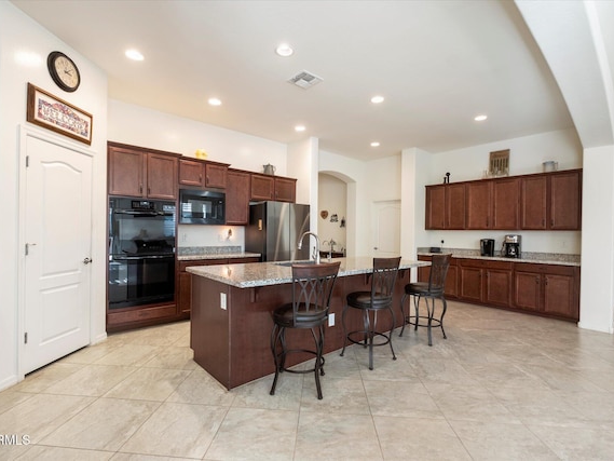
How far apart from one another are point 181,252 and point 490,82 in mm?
4596

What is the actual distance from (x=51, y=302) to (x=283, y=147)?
4.40 meters

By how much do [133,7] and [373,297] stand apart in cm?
318

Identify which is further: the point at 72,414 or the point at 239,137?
the point at 239,137

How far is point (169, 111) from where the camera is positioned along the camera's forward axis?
169 inches

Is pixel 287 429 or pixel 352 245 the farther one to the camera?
pixel 352 245

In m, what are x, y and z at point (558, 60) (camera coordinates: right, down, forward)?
(2.08, -1.41, 2.49)

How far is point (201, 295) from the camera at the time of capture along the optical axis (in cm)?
269

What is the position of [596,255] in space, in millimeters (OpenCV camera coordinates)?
(3907, 336, 4090)

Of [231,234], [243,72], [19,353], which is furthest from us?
[231,234]

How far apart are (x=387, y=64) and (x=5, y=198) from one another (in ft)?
11.8

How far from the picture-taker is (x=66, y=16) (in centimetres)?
236

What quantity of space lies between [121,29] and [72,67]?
74 cm

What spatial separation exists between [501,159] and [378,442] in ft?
18.1

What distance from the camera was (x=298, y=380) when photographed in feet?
8.22

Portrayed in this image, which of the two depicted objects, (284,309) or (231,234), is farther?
(231,234)

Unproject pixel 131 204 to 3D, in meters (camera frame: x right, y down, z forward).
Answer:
(-2.18, -0.32, 3.53)

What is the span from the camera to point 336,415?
2037 millimetres

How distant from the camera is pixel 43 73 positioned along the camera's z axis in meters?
2.54

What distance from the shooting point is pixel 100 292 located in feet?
10.5

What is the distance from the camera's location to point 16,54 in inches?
90.6

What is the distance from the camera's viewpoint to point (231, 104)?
3.98 metres

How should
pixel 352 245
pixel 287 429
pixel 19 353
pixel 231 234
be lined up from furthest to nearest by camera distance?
pixel 352 245, pixel 231 234, pixel 19 353, pixel 287 429
